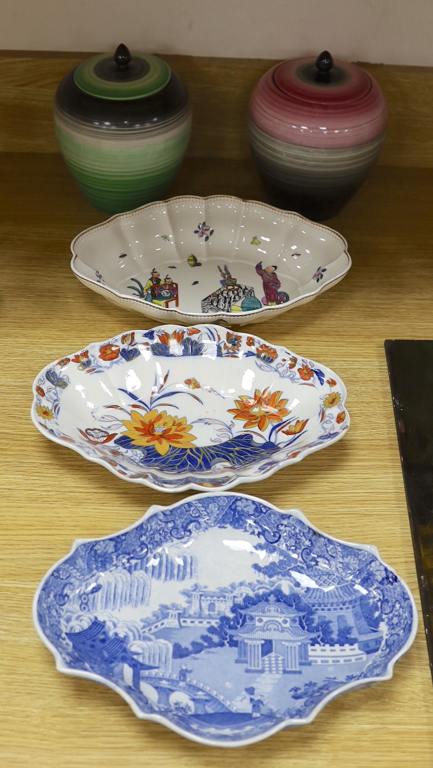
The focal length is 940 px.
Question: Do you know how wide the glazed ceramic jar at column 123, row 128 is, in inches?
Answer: Around 5.3 in

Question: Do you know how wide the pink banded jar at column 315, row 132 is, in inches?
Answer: Around 5.3 in

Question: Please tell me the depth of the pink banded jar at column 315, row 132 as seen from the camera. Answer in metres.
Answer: Around 0.915 m

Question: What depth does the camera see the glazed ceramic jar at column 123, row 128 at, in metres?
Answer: Around 0.907 m

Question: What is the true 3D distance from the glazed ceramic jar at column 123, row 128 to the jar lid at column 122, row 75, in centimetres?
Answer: Around 5.9 cm

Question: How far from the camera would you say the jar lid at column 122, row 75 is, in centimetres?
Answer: Around 92.4 cm

